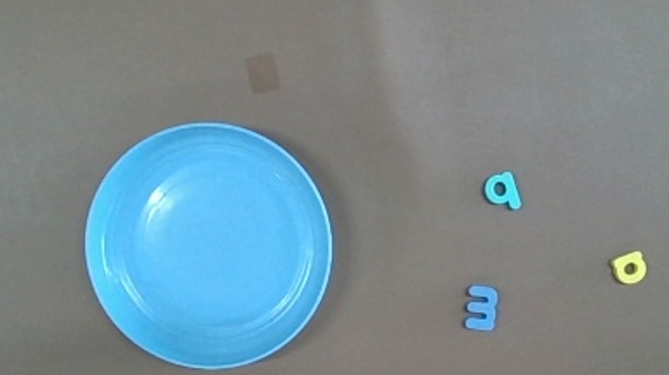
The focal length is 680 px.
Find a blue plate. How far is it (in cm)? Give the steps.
Location: (207, 223)
Endpoints: (86, 246), (331, 246)
Span in pixels = 331 - 86 = 245 px
Physical span ≈ 19.7 cm
Distance = focal length · physical span / span in pixels = 680 · 19.7 / 245 = 54.7 cm
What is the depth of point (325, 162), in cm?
55.5
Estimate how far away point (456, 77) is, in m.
0.548
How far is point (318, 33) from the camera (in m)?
0.545
